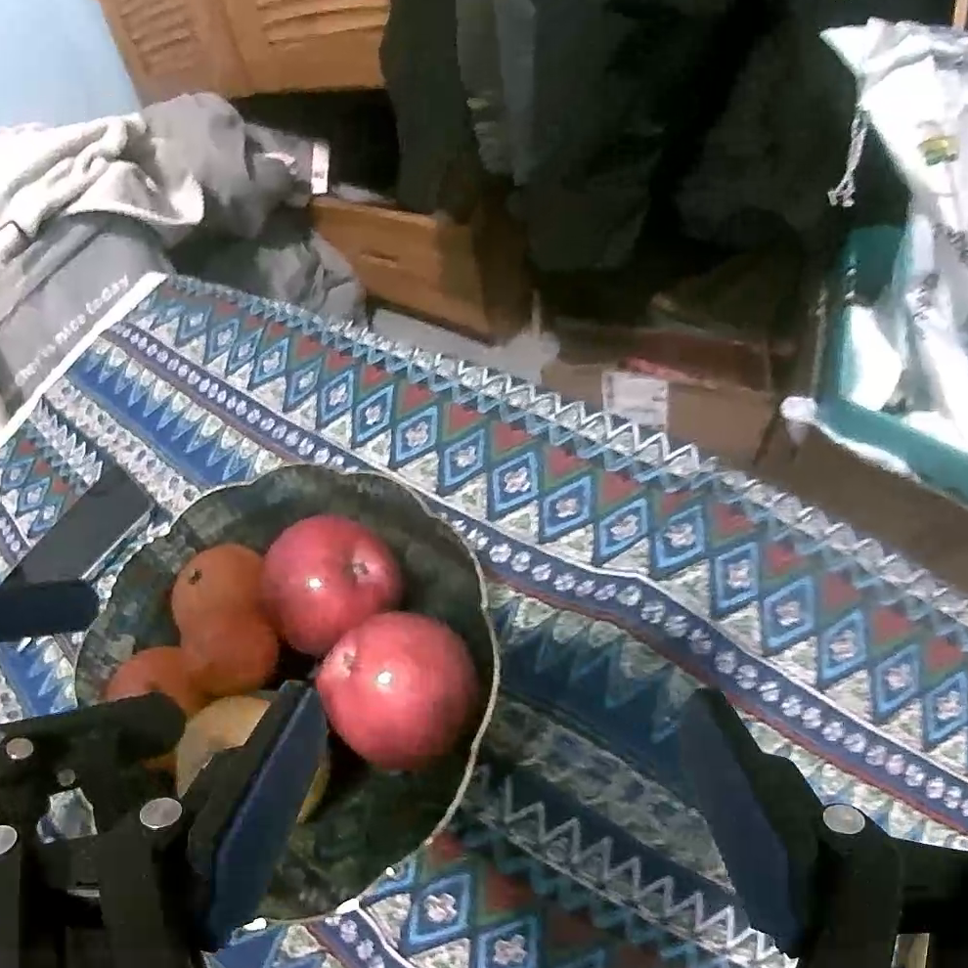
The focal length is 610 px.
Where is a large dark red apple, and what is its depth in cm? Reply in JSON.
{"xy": [330, 573], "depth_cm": 26.8}
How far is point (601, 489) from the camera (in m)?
0.332
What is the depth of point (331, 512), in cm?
31.8
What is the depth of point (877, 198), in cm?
39.6
